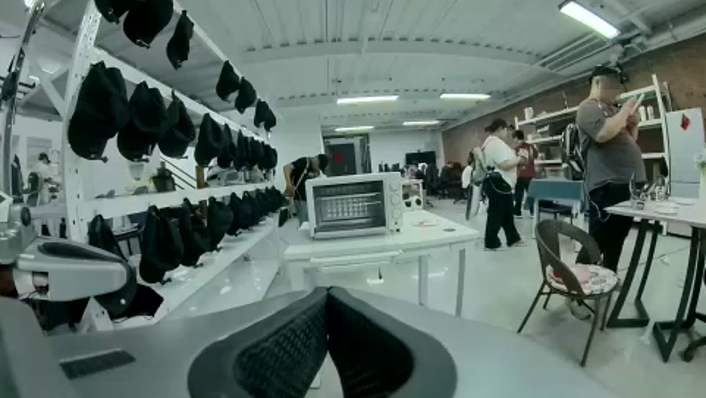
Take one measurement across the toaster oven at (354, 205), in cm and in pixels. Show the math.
Physical span ≈ 40.9 cm
Edge pixels: (309, 209), (401, 201)
Span in pixels = sqrt((401 - 309)^2 + (209 - 201)^2) = 92 px
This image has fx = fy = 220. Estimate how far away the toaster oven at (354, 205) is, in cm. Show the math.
Depth = focal length * physical span / span in pixels = 220 * 40.9 / 92 = 97.8 cm
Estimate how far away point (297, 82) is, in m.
4.111
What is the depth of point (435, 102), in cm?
475.5
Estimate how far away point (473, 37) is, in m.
2.614
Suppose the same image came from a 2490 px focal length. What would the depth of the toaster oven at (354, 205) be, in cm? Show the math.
Depth = focal length * physical span / span in pixels = 2490 * 40.9 / 92 = 1107.0 cm
